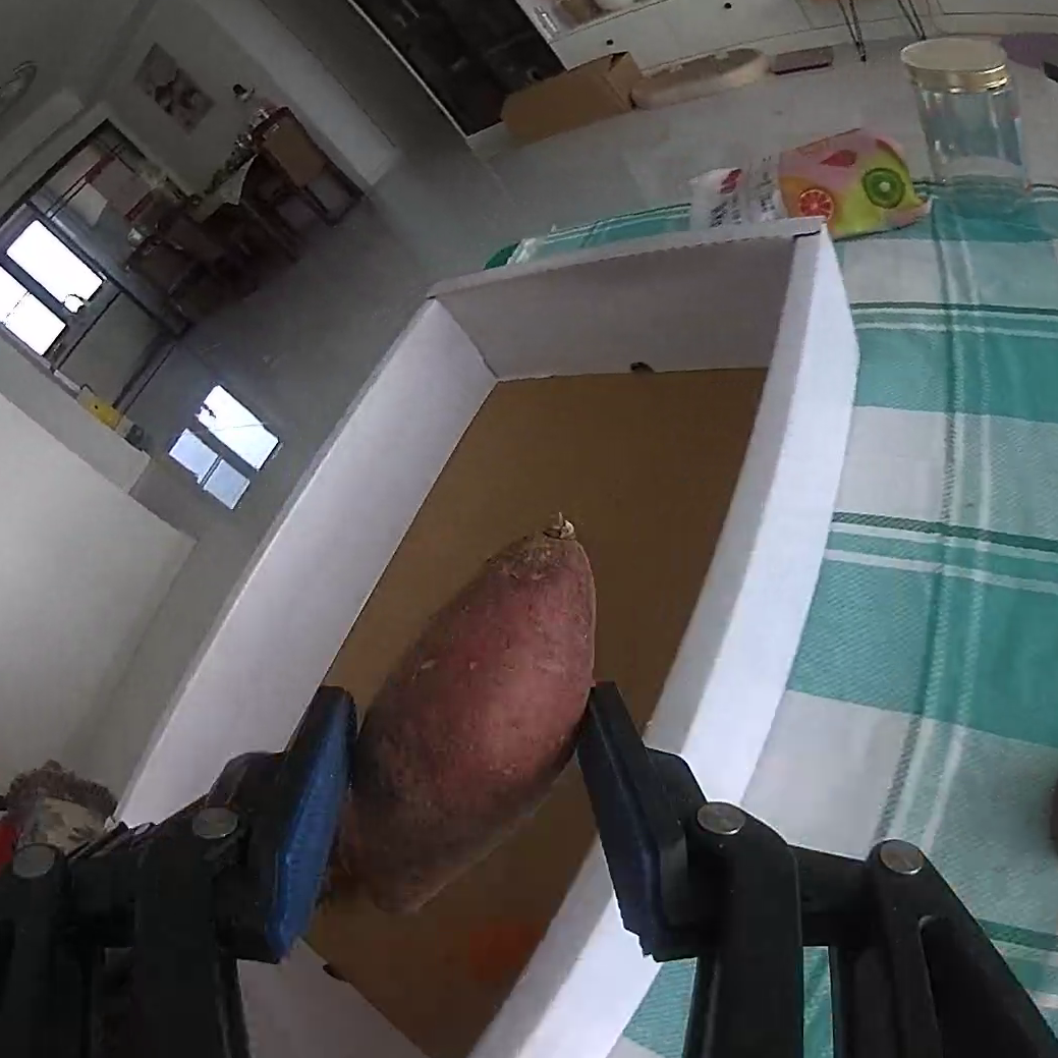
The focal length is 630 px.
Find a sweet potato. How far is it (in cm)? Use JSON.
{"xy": [472, 720], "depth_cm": 9.6}
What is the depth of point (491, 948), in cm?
25.7
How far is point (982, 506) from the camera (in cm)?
23.0
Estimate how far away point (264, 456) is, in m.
2.262
